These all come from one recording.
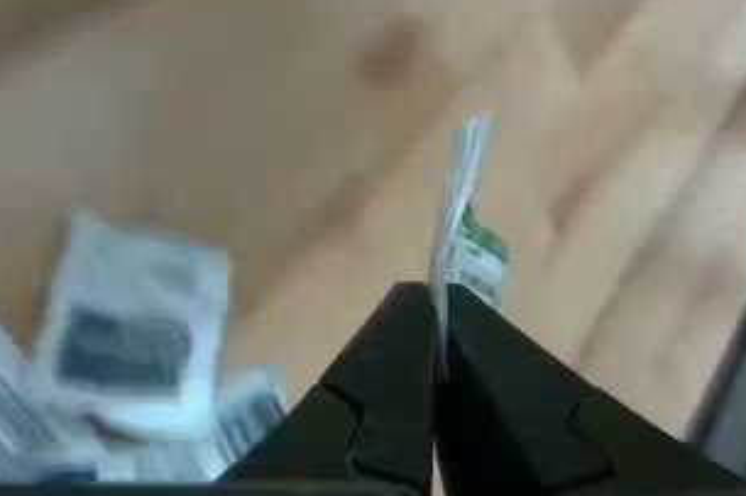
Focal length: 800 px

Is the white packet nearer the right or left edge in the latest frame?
left
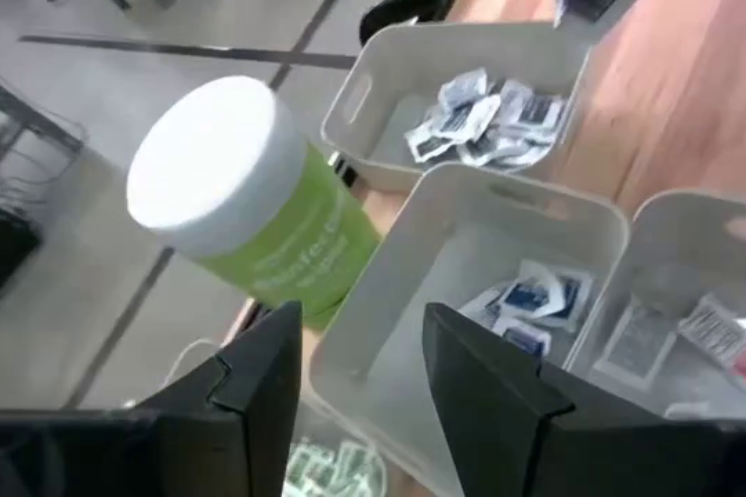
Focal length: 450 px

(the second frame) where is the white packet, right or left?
right
